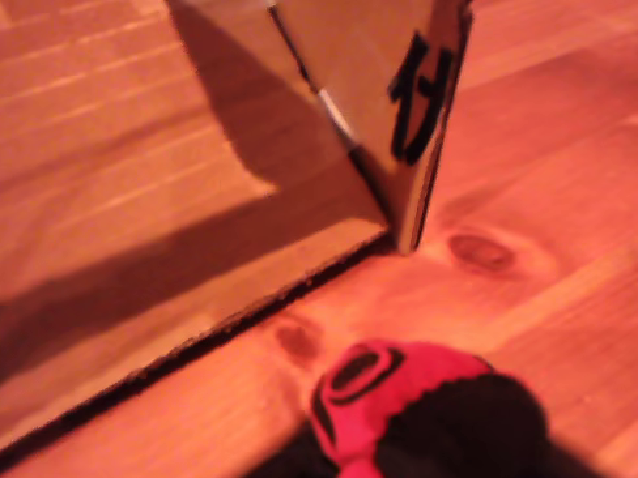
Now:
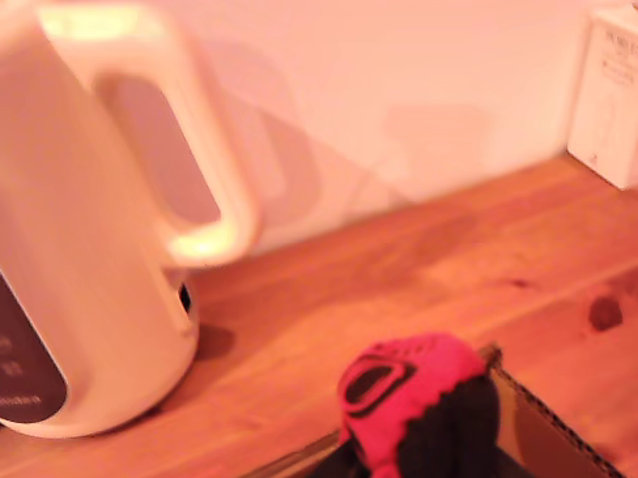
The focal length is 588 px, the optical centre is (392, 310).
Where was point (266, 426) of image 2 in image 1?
out of view
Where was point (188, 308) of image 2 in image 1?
out of view
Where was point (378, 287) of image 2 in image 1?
out of view
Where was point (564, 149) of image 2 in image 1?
out of view
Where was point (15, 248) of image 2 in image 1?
out of view
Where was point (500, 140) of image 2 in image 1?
out of view
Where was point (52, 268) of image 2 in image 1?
out of view
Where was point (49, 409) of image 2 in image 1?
out of view
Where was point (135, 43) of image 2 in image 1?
out of view
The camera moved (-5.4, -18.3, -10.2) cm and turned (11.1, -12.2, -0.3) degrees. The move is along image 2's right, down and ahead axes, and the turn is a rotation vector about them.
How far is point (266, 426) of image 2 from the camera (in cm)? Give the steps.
In image 1: out of view, so can't triangulate
Estimated depth ≈ 41.2 cm
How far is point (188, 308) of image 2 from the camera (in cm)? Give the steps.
In image 1: out of view, so can't triangulate
Estimated depth ≈ 40.8 cm
